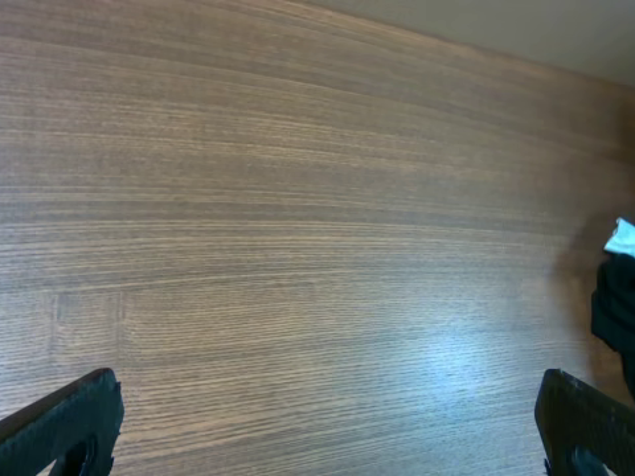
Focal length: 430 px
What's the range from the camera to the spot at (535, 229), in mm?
446 millimeters or so.

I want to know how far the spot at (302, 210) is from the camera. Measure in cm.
34.9 centimeters or so.

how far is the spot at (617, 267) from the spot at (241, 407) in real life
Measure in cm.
40.9 centimeters or so.

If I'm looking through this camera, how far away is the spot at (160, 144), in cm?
The depth is 32.2 centimeters.

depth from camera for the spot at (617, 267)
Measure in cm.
I'd estimate 44.1 centimeters.

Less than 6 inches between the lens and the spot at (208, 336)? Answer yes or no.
no

